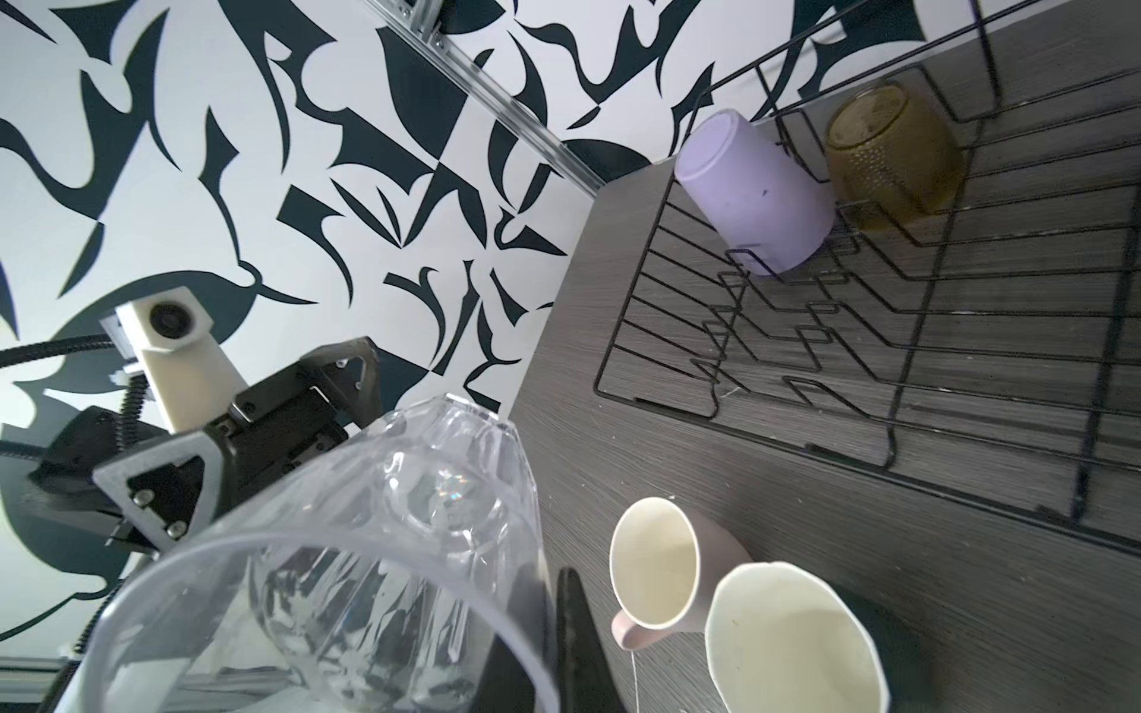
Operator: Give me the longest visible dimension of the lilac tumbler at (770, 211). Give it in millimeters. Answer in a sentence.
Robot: End to end, the lilac tumbler at (770, 211) spans about 146 mm.
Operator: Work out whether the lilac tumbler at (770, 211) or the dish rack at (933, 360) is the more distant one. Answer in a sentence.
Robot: Between the lilac tumbler at (770, 211) and the dish rack at (933, 360), the greater distance from the camera belongs to the lilac tumbler.
